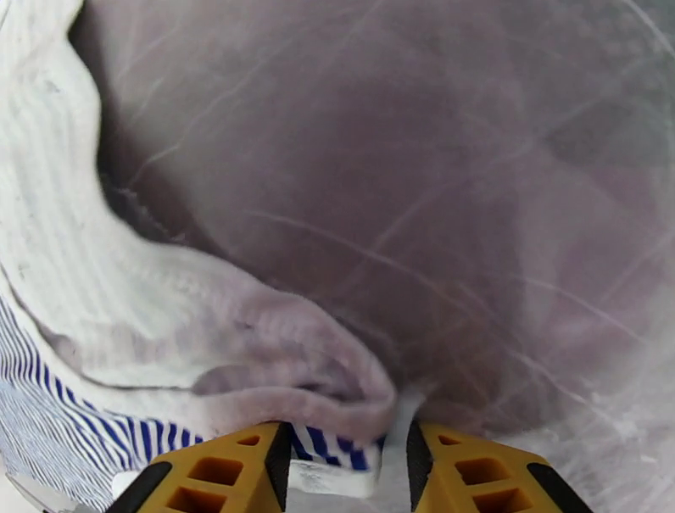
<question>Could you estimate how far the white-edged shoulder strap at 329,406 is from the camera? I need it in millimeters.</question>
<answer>approx. 86 millimeters</answer>
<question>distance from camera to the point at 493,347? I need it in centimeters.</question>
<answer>approx. 7.7 centimeters</answer>
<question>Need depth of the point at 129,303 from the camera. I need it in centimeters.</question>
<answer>approx. 8.7 centimeters</answer>
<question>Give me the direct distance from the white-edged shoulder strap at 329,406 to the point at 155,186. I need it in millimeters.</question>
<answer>approx. 69 millimeters</answer>
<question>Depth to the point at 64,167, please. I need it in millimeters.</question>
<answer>approx. 77 millimeters</answer>
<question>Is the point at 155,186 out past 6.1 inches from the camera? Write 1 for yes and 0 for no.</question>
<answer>0</answer>
